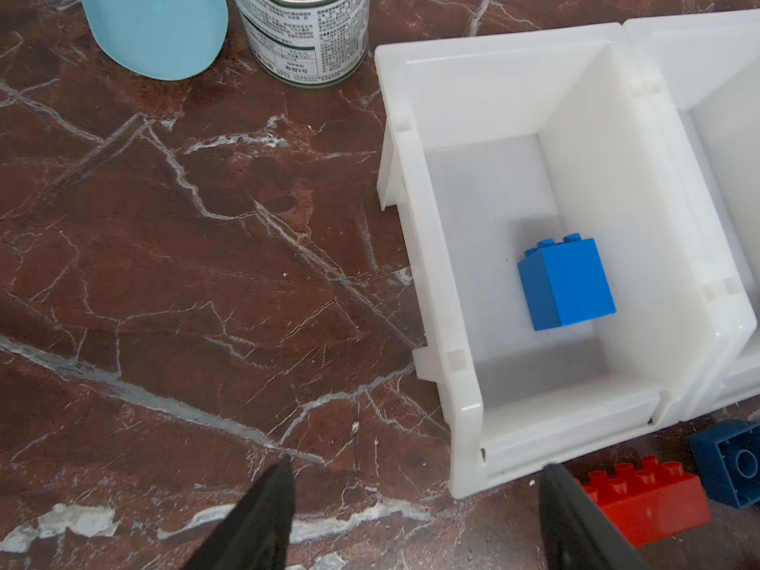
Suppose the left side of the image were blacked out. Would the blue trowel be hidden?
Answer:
Yes.
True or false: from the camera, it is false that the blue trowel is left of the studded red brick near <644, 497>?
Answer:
False.
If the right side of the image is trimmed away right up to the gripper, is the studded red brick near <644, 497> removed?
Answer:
Yes.
